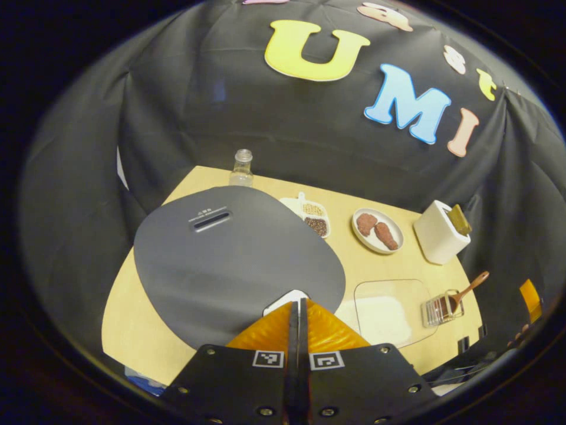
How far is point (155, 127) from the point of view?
585 millimetres

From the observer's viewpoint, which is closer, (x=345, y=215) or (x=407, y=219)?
(x=345, y=215)

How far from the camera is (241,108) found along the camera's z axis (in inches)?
22.96

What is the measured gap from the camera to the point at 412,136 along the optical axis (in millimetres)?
604

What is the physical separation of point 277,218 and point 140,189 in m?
0.975

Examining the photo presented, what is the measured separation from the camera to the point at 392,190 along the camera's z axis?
821 mm

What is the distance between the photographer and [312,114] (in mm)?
596

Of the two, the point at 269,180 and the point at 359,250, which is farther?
the point at 269,180

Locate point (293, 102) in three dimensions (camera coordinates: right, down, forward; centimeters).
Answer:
(2.9, -44.6, 56.6)

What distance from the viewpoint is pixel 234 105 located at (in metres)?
0.571

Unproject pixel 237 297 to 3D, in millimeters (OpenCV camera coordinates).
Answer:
(-47, 95, 167)

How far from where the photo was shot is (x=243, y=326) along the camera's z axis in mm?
146

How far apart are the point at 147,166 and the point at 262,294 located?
35.89 inches

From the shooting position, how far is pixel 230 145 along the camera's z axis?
0.696 m

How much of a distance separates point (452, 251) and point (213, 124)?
1.069 metres

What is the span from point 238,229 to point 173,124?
702mm

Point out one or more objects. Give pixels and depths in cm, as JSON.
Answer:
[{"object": "rice cooker", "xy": [228, 254], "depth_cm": 19.9}, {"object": "white lid button", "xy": [288, 296], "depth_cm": 17.7}]

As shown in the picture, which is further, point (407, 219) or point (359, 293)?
point (407, 219)
